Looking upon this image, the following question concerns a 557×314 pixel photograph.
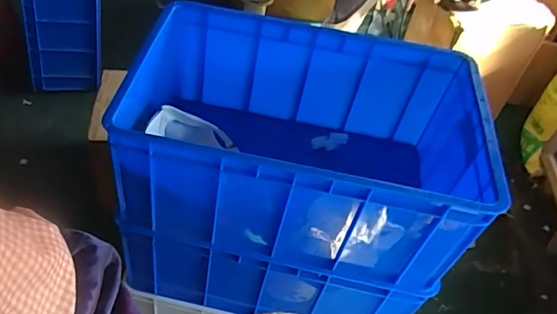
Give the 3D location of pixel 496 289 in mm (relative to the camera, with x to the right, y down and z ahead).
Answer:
(670, 416, 1586)

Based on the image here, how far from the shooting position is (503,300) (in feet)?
5.087

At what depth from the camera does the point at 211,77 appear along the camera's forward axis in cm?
115.3

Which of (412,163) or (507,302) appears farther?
(507,302)

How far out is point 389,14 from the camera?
239.0 centimetres

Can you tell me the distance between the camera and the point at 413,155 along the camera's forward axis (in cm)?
118.1

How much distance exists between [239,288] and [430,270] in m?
0.390

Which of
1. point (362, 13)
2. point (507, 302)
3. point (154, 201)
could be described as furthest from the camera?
point (362, 13)

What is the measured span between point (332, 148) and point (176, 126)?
36.2 centimetres

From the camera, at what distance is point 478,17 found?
1676 mm

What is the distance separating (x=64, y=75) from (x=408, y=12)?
1.383 metres

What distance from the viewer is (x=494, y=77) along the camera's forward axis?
5.867 feet

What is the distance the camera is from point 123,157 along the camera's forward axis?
770 mm

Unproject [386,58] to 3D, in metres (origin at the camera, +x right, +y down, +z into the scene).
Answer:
(0.215, -0.197, 1.053)

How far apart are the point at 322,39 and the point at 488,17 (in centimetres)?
88.0

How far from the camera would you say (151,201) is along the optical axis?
83.8 centimetres

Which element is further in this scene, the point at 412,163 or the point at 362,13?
the point at 362,13

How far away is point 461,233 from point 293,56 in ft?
1.615

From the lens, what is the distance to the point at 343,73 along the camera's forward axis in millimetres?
1084

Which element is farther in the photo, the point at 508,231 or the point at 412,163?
the point at 508,231

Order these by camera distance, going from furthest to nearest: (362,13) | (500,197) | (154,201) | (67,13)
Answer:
(362,13) > (67,13) > (154,201) > (500,197)

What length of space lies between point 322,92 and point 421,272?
45.6cm

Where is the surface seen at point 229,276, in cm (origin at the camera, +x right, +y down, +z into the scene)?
(-10.3, 24.9, 99.7)
